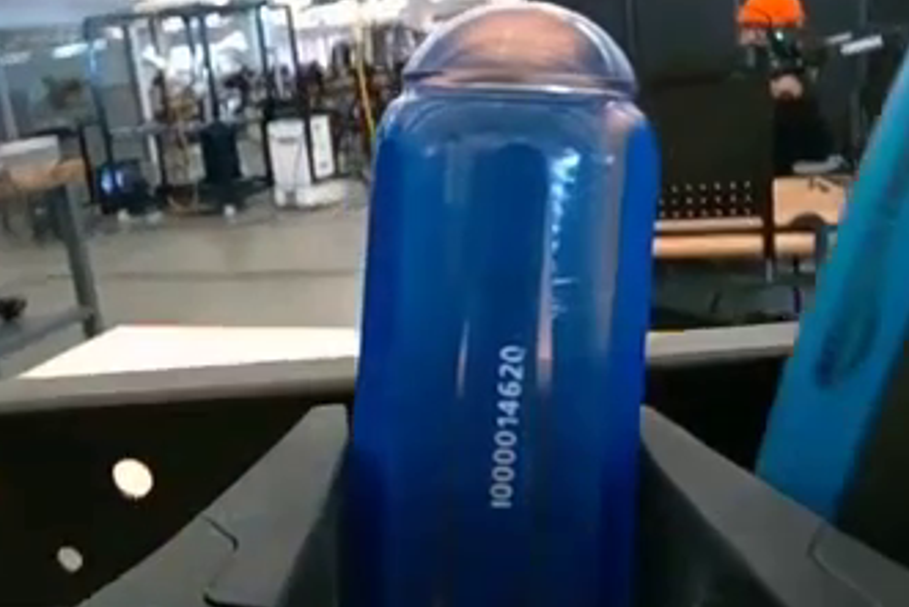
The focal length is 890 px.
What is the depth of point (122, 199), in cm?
525.1
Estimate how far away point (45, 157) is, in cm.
349.4
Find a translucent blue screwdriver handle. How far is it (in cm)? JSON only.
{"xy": [501, 361], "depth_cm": 8.6}
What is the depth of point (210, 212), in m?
5.516
